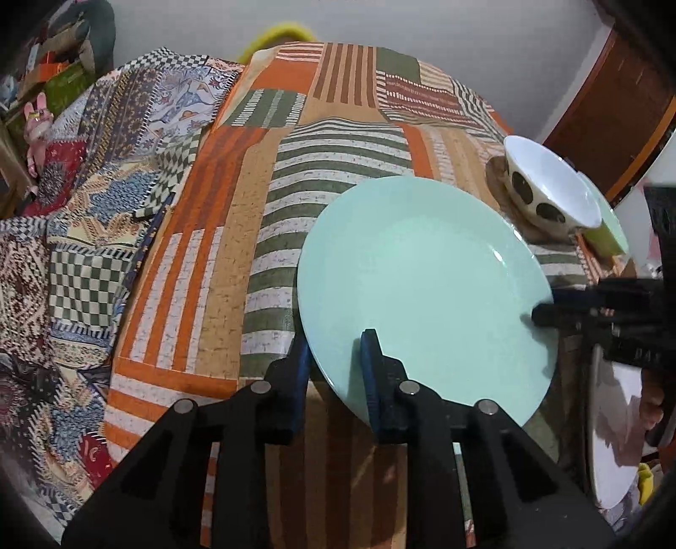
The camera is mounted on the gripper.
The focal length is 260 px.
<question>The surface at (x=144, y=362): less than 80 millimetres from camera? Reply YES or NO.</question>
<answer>NO</answer>
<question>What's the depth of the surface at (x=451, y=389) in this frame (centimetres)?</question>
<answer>From the lens, the surface at (x=451, y=389) is about 11.7 centimetres away.</answer>
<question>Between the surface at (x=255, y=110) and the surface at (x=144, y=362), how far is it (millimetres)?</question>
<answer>The distance of the surface at (x=144, y=362) from the surface at (x=255, y=110) is about 339 millimetres.</answer>
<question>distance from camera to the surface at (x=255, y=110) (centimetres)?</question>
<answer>The surface at (x=255, y=110) is at a depth of 30.4 centimetres.</answer>
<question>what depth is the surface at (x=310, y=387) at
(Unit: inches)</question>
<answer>The camera sees the surface at (x=310, y=387) at a depth of 4.7 inches.</answer>
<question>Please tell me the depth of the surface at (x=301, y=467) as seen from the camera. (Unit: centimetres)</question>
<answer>Measured from the camera, the surface at (x=301, y=467) is 9.8 centimetres away.</answer>
